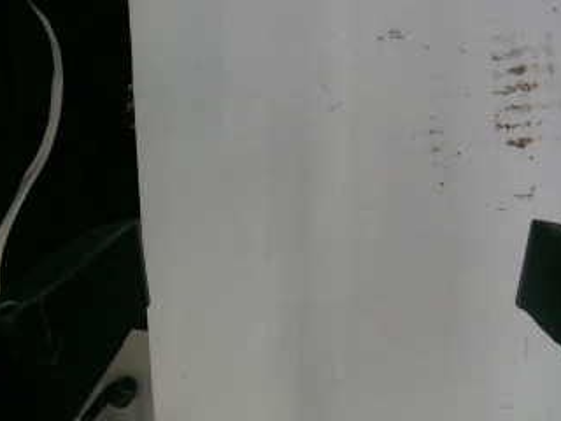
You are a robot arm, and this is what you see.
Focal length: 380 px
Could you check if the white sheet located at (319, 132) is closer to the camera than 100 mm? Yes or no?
No.
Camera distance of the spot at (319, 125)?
235 mm.
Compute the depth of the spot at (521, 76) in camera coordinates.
233 mm.
